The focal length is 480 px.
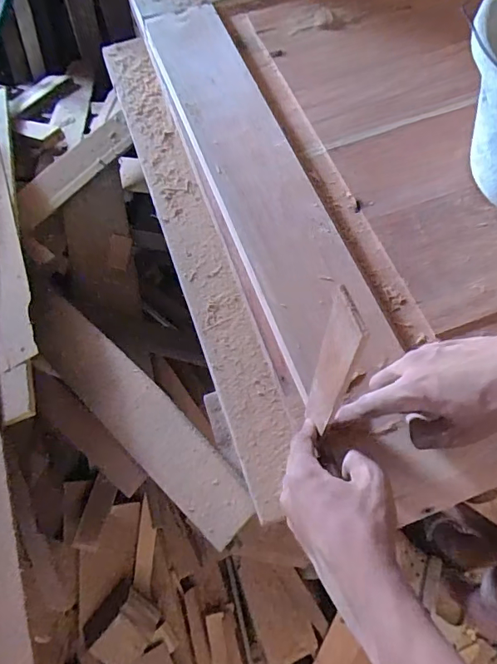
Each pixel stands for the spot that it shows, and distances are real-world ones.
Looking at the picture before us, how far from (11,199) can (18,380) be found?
339 millimetres

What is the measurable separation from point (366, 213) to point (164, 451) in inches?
14.08

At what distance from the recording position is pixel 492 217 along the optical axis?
0.52 meters

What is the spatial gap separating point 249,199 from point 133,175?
446mm

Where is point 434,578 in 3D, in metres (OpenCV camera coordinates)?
(0.410, 0.544, 1.057)

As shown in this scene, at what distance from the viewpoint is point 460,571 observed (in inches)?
41.66

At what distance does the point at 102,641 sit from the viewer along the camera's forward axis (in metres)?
0.89

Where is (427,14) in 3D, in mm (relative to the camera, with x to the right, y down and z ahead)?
(257, -455, 688)

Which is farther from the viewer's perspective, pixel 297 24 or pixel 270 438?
pixel 297 24

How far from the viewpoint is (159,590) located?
3.182 ft

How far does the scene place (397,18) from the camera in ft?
2.24

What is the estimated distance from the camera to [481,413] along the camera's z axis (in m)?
0.34

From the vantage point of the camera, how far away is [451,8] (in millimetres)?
692

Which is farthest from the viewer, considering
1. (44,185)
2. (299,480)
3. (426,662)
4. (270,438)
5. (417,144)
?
(44,185)

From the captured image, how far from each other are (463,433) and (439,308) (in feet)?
0.53

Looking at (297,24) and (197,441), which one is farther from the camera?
(297,24)

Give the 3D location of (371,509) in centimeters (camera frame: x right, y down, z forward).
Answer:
(8.2, 11.9, 32.1)

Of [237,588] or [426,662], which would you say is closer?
[426,662]

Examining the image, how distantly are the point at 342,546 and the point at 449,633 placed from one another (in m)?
1.04

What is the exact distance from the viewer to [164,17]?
26.97 inches

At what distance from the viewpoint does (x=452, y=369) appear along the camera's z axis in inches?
13.69

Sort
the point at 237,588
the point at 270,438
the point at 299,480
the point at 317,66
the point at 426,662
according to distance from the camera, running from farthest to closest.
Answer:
the point at 237,588
the point at 317,66
the point at 270,438
the point at 299,480
the point at 426,662

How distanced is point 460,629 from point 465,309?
3.215 feet
